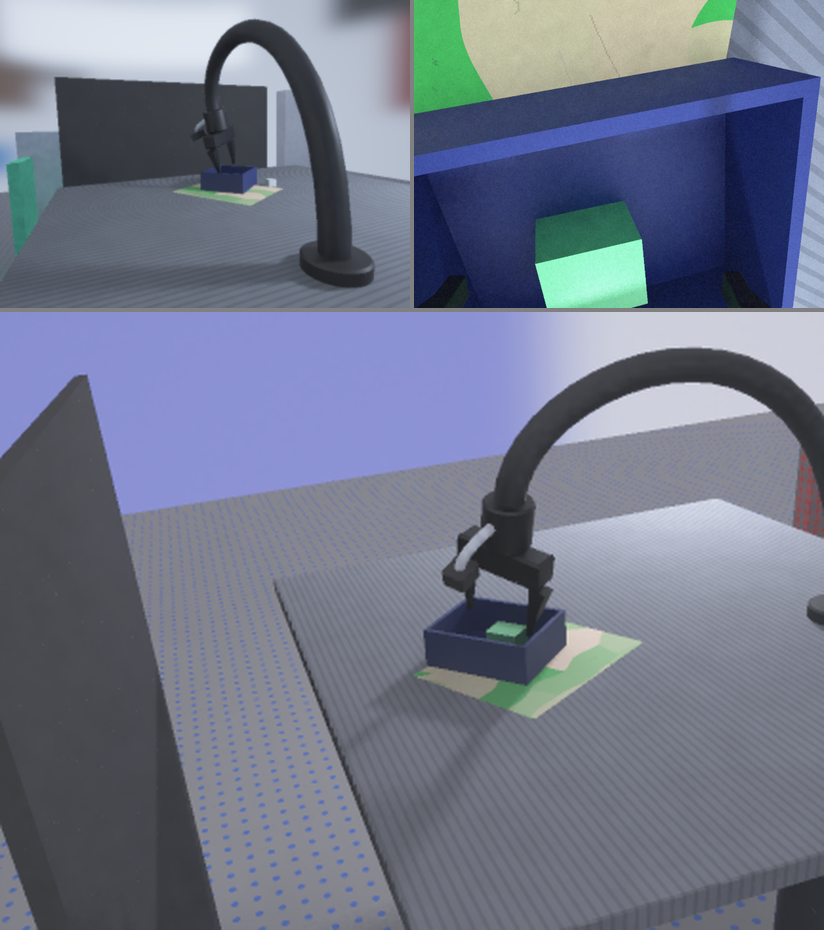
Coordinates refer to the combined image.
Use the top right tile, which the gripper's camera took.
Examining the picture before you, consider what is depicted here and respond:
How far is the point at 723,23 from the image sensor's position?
0.515 feet

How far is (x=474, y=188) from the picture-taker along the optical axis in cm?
15.8

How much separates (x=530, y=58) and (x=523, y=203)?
0.070 m

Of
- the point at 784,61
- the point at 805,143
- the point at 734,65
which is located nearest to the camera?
the point at 805,143

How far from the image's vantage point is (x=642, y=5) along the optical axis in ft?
0.480

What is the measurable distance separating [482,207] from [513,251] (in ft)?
0.101

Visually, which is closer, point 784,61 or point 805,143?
point 805,143

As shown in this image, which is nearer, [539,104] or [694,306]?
[539,104]

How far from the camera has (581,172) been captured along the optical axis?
167 mm

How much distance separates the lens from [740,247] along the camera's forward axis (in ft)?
0.617

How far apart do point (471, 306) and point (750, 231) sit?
0.486ft

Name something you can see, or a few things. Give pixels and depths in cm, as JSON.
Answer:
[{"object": "block", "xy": [591, 258], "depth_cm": 14.6}, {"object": "bin", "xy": [662, 176], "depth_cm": 17.8}]

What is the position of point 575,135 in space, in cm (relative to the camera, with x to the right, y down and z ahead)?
(-1.3, -0.6, 10.3)

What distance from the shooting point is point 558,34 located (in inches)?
5.64

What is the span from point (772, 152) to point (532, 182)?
110 mm

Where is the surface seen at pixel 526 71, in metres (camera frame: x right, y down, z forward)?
(-0.041, -0.036, 0.146)

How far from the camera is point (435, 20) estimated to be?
0.431ft

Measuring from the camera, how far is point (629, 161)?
6.72 inches
